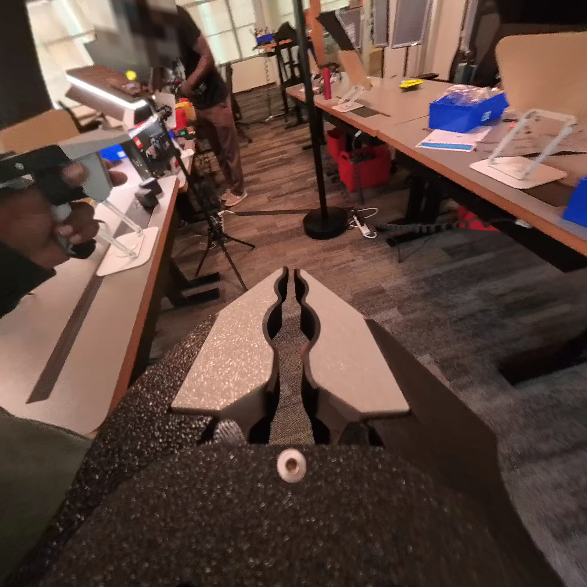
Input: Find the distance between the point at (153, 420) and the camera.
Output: Roughly 61 millimeters from the viewpoint.
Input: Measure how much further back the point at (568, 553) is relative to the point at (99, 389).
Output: 245 millimeters behind.
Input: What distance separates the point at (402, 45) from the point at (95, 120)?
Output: The distance is about 4772 millimeters.
